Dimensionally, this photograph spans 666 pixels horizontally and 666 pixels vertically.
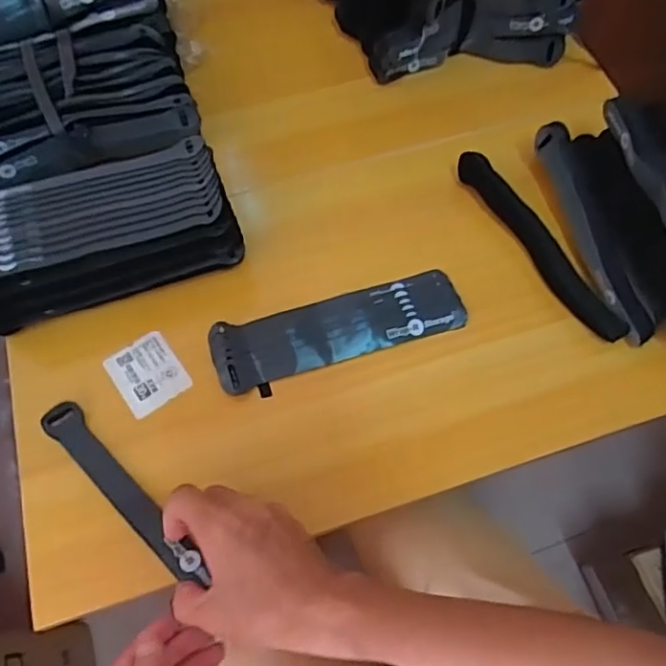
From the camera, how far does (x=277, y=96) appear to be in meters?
0.583

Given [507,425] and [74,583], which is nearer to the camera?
[74,583]

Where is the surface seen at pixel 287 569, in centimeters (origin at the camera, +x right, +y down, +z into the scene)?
(-2.5, 12.9, 32.0)

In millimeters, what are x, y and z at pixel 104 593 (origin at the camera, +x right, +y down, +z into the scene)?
(-158, 180, 407)

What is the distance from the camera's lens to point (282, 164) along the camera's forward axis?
0.565 meters

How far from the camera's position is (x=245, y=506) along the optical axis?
345 mm

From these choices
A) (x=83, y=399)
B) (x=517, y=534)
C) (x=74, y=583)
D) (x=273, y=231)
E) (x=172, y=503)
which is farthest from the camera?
(x=517, y=534)

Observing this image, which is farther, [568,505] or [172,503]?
[568,505]

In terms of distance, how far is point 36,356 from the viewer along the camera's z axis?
46.1 cm

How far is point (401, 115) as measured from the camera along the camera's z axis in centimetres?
57.1

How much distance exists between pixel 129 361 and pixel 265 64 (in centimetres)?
33.5

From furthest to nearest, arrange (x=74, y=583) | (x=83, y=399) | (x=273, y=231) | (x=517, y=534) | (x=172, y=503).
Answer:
(x=517, y=534)
(x=273, y=231)
(x=83, y=399)
(x=74, y=583)
(x=172, y=503)

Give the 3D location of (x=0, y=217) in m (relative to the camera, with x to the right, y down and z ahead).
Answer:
(-0.245, -0.085, 0.433)

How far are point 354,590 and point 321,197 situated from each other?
362 mm

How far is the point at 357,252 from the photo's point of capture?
561mm

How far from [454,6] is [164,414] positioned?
453mm

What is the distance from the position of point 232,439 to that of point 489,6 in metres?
0.459

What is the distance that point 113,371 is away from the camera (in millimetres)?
456

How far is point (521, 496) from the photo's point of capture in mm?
876

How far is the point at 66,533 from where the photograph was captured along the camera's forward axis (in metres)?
0.416

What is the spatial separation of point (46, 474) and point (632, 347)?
0.453m

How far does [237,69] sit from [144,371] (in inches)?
12.84

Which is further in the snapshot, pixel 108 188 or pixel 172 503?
pixel 108 188
